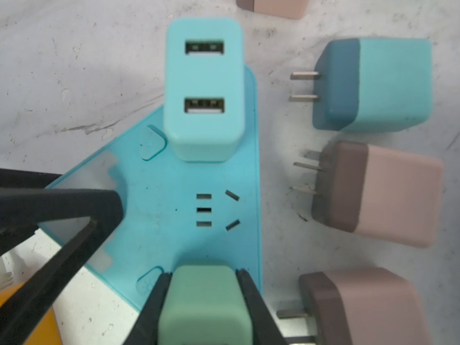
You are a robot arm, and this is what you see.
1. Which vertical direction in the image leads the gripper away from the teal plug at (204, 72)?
down
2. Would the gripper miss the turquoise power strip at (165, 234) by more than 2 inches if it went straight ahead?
no
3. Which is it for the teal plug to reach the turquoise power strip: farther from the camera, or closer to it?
farther
